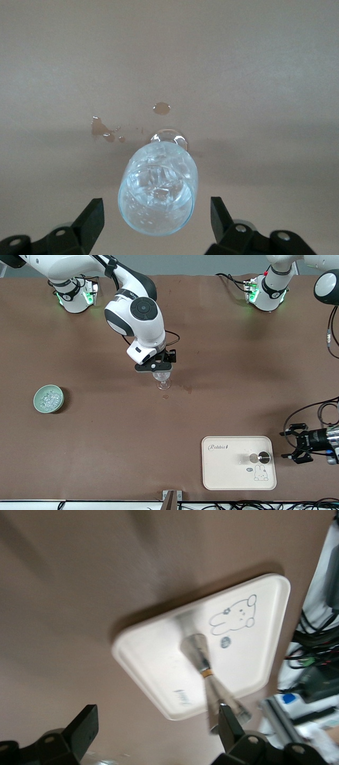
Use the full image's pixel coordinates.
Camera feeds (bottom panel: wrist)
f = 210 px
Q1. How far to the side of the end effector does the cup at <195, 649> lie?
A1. right 4.2 cm

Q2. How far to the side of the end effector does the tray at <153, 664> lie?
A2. left 1.6 cm

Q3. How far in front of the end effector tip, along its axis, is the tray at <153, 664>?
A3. 13.3 cm

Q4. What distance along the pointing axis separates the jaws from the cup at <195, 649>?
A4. 11.2 cm

